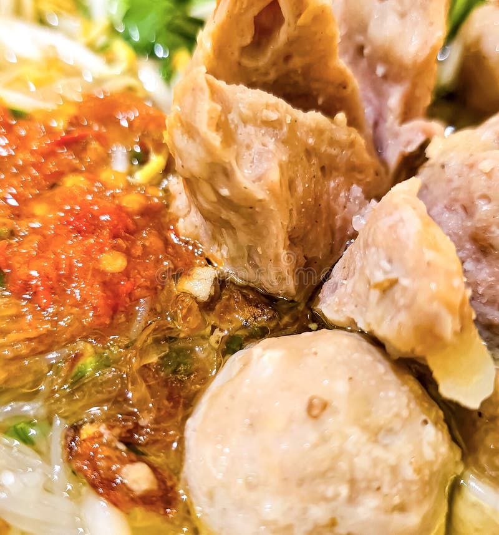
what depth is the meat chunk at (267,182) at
3.1in
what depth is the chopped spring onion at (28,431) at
3.2in
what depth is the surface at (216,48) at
3.1in
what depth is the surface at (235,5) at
3.1in
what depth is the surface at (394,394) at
2.9in
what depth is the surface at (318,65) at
3.4in
